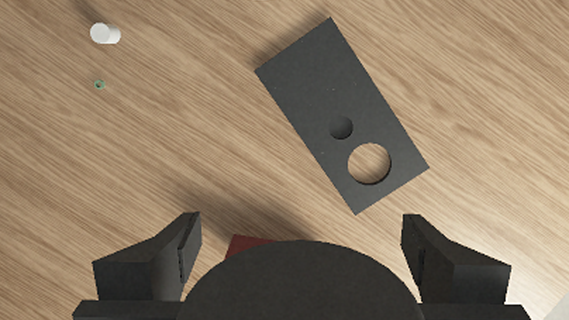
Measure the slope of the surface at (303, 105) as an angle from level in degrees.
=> 0
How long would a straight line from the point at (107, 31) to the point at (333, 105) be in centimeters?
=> 25.1
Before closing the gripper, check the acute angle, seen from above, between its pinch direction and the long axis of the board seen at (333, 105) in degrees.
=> 55
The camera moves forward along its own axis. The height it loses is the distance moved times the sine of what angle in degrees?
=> 75
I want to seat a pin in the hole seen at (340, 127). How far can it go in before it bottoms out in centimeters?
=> 0.7
